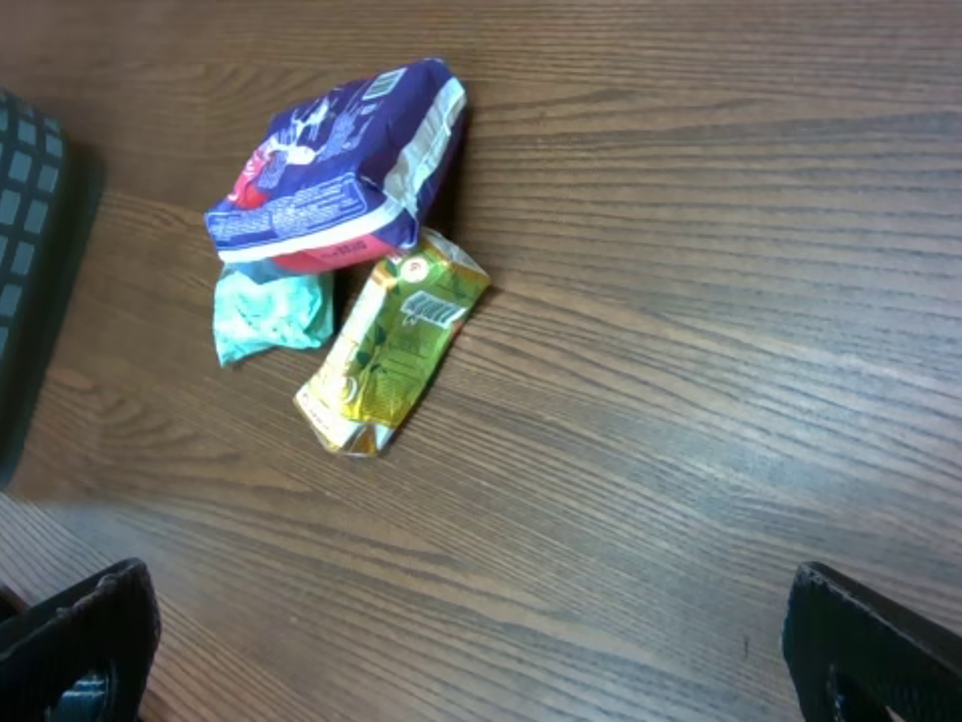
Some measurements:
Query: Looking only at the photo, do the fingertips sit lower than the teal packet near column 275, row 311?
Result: Yes.
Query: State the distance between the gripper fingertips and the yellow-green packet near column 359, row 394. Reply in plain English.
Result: Measured from the fingertips, the yellow-green packet near column 359, row 394 is 27.7 centimeters away.
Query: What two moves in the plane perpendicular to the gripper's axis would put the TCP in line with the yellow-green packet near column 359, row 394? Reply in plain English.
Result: The in-plane displacement from the gripper axis to the yellow-green packet near column 359, row 394 amounts to 6.2 centimeters left and 9.8 centimeters down.
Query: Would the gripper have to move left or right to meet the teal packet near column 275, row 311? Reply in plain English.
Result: To center on the teal packet near column 275, row 311, the arm must translate left.
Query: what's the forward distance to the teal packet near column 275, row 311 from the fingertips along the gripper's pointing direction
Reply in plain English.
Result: Counting only the direction the gripper points, the teal packet near column 275, row 311 is ahead of the jaw tips by 33.0 centimeters.
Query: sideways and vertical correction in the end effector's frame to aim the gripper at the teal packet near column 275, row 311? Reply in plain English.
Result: The sideways and vertical offset from the gripper's axis to the teal packet near column 275, row 311 is 12.9 centimeters left and 7.9 centimeters down.
